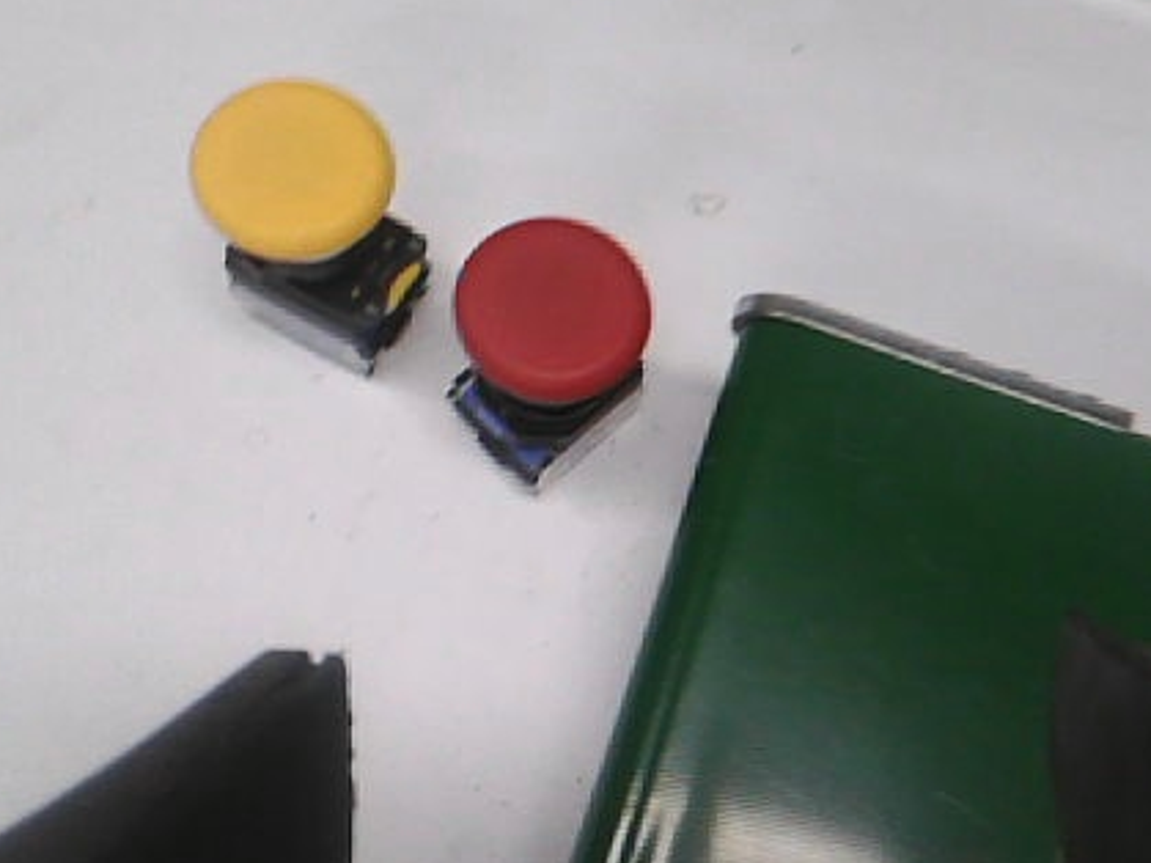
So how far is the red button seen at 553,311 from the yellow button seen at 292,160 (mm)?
about 59 mm
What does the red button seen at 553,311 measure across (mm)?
about 37 mm
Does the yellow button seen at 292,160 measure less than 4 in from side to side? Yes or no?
yes
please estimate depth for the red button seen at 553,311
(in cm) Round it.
about 26 cm
